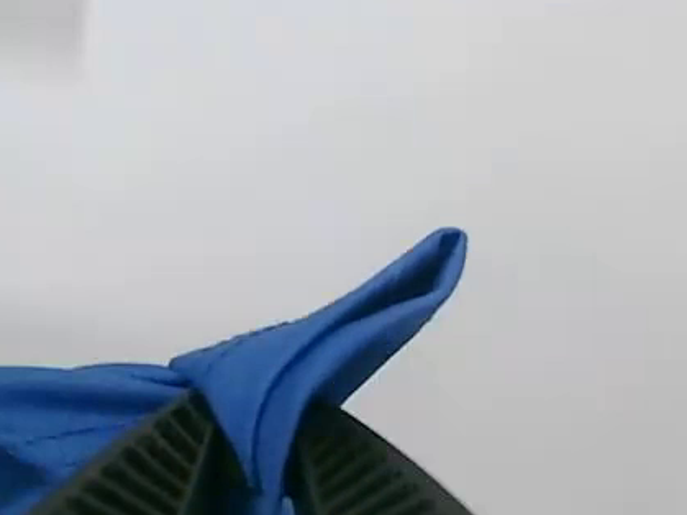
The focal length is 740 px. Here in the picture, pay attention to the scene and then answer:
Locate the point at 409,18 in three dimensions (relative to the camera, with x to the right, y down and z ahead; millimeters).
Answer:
(32, -117, 364)

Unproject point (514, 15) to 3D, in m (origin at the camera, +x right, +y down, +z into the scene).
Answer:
(0.085, -0.121, 0.371)

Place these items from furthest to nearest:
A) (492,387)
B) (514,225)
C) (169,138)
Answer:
(492,387) → (514,225) → (169,138)

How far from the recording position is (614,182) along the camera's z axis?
1.392ft

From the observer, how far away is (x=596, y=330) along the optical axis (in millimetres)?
471

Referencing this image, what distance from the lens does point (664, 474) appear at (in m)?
0.541

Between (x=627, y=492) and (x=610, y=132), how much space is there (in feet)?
0.922

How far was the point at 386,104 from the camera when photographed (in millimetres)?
382

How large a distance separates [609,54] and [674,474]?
321 millimetres

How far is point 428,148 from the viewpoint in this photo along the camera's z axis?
397 mm

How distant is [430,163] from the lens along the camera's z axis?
402mm

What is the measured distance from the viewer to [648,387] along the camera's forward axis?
50.1 centimetres

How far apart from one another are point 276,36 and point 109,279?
15.8cm

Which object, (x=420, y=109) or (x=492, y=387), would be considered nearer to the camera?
(x=420, y=109)

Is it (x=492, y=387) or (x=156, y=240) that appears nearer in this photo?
(x=156, y=240)

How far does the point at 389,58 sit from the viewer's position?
372 mm

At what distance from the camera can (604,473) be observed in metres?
0.531

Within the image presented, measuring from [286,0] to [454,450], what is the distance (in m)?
0.308

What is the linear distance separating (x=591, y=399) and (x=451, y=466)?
10.3 centimetres

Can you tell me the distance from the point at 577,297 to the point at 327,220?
0.167 metres

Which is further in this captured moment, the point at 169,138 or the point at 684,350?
the point at 684,350

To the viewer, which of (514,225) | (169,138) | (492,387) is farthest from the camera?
(492,387)

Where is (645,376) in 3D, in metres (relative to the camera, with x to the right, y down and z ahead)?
(0.199, 0.079, 0.496)
